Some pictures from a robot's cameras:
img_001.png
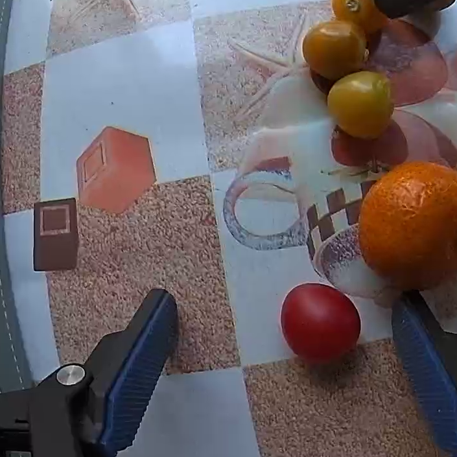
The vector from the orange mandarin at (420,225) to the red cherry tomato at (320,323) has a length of four centimetres.
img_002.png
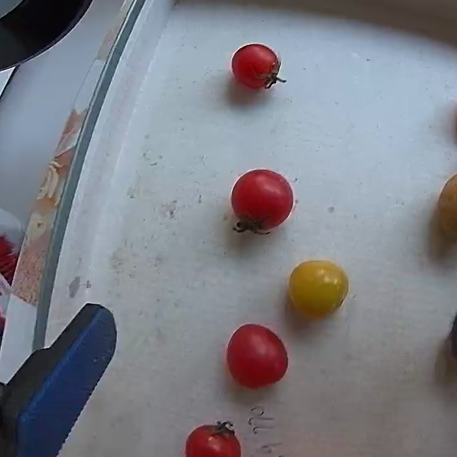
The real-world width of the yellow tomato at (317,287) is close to two centimetres.
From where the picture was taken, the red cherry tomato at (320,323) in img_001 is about eleven centimetres away.
